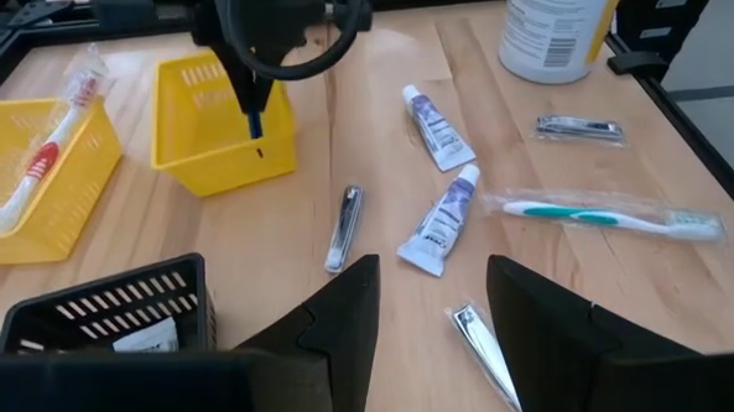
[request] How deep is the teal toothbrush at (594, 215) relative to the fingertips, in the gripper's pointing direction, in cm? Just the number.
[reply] 19.7
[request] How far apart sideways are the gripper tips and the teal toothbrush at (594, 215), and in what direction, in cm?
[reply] 14.3 right
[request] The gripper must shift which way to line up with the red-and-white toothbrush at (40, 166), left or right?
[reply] left
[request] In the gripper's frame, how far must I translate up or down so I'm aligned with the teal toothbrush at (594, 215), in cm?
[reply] 5.9 down
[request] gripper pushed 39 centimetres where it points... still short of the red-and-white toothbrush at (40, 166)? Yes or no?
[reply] No.
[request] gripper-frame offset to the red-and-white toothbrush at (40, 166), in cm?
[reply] 30.7 left, 2.5 down, 22.1 forward
